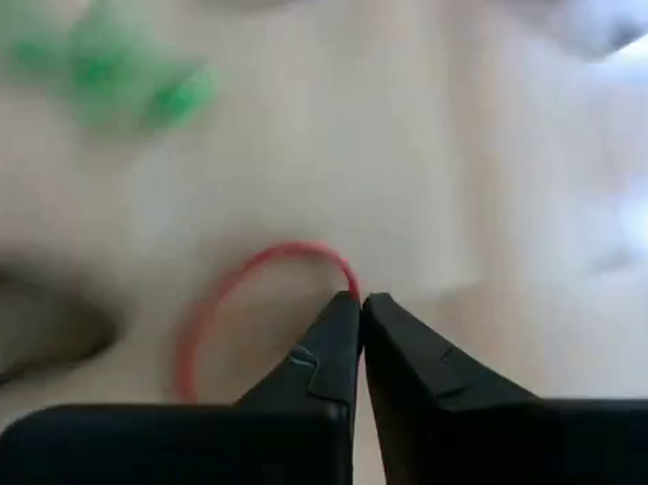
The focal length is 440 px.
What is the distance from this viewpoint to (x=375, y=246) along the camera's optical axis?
0.386 ft

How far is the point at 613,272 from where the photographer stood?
133 millimetres

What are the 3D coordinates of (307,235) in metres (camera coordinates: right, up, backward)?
(-0.004, 0.002, -0.114)

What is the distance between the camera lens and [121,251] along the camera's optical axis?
0.341 ft

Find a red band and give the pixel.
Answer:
(249, 296)

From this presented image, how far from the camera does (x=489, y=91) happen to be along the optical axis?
0.129 meters

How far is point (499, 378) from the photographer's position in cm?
6.5

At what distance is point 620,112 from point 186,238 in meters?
0.139

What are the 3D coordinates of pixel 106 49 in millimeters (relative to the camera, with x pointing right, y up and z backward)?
(-53, 48, -107)

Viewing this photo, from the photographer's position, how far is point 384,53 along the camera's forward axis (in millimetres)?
123

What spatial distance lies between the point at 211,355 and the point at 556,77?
0.130 metres

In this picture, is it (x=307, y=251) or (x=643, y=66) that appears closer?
(x=307, y=251)

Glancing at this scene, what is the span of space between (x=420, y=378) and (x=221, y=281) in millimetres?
59

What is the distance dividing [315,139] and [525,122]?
65 mm

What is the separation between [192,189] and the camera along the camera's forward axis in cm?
10.9

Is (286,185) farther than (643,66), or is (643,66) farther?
(643,66)

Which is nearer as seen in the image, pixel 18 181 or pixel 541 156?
pixel 18 181

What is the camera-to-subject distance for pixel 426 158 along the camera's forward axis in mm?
123
